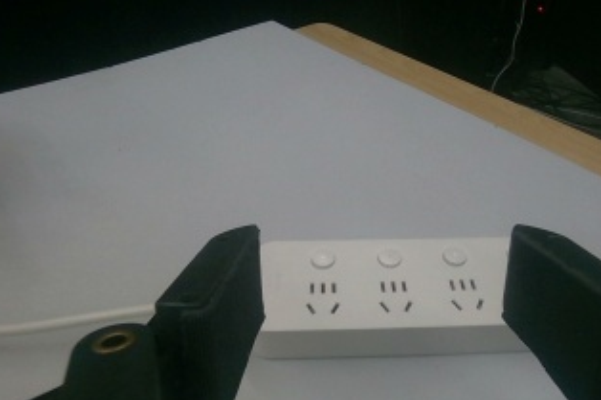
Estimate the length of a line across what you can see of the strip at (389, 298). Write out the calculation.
Actual size: about 7.2 cm
Edges: (388, 239), (390, 354)
Size in pixels = sqrt((390 - 388)^2 + (354 - 239)^2) = 115 px
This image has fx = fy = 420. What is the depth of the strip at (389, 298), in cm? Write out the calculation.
Distance from the camera = focal length * actual size / size in pixels = 420 * 7.2 / 115 = 26.3 cm
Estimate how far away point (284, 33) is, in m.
0.592
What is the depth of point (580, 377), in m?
0.076
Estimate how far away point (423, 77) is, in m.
0.515
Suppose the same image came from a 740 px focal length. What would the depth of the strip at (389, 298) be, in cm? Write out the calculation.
Distance from the camera = focal length * actual size / size in pixels = 740 * 7.2 / 115 = 46.3 cm
